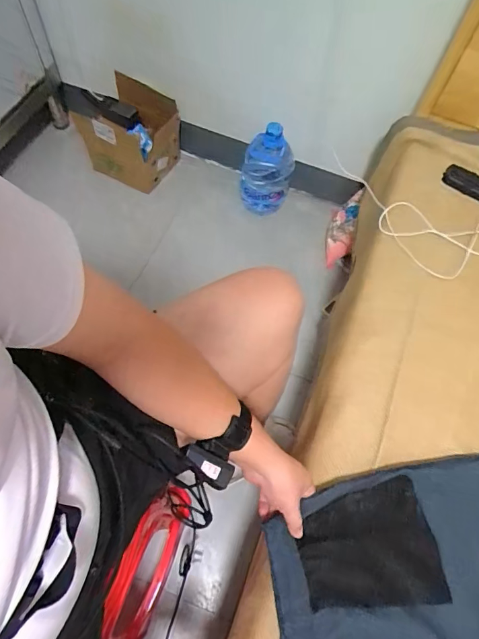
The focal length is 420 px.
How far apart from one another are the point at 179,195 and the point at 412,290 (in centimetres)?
82.6

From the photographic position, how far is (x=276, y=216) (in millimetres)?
1369

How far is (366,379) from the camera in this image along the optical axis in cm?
71.9

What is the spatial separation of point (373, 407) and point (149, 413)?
38.2 cm

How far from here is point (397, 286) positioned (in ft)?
2.604

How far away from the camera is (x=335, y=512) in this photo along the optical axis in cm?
60.5

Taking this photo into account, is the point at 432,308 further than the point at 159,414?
Yes

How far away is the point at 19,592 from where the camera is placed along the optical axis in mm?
340

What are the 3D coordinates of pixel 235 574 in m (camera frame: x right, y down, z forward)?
(-0.008, 0.569, 0.928)

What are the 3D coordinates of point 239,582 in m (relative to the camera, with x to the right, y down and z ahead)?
(-0.001, 0.584, 0.925)

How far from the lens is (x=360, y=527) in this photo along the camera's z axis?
606 mm

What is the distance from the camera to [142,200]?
1.369m

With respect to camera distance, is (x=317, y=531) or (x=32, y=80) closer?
(x=317, y=531)

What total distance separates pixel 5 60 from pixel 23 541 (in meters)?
1.266

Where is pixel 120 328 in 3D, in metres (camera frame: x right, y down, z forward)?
(-0.132, 0.010, 0.459)

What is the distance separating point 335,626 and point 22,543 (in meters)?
0.430

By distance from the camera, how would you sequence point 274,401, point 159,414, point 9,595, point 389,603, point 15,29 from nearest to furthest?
point 9,595 → point 159,414 → point 389,603 → point 274,401 → point 15,29

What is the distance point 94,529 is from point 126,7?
4.030 ft

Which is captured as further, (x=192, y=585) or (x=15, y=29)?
(x=15, y=29)

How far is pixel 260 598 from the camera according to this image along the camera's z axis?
601 millimetres

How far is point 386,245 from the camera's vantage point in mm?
837

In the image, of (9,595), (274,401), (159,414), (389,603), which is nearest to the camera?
(9,595)

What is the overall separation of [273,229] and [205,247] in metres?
0.228
